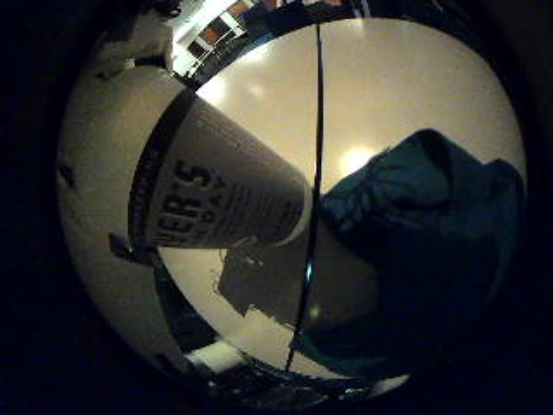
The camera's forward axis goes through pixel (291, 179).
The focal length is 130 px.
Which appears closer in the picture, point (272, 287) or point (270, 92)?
point (272, 287)

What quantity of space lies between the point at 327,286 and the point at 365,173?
0.359 feet

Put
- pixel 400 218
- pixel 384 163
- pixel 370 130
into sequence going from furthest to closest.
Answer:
pixel 370 130 > pixel 384 163 > pixel 400 218

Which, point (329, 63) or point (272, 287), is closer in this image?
point (272, 287)

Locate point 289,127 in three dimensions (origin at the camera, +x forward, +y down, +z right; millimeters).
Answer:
(158, -60, -6)

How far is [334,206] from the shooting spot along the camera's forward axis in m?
0.101

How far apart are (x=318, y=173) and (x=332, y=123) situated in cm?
6.0

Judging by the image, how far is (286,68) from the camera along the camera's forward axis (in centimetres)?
20.6

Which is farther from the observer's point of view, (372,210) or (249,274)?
(249,274)

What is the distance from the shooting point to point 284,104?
0.175 m

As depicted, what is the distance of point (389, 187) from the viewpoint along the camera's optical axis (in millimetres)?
81

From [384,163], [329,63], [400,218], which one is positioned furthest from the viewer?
[329,63]

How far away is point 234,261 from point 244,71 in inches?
17.32

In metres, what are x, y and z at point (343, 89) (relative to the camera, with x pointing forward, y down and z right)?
(0.145, -0.113, 0.064)

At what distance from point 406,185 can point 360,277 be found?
0.087 metres

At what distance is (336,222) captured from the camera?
0.099 meters

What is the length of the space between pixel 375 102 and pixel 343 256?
0.166 meters

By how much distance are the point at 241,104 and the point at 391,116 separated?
0.256 meters

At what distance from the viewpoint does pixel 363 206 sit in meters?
0.088

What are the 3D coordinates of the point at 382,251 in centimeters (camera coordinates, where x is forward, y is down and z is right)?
(7.7, 5.8, 6.8)

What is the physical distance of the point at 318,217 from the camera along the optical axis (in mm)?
116

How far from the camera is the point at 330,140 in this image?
0.439ft

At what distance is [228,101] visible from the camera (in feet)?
0.871
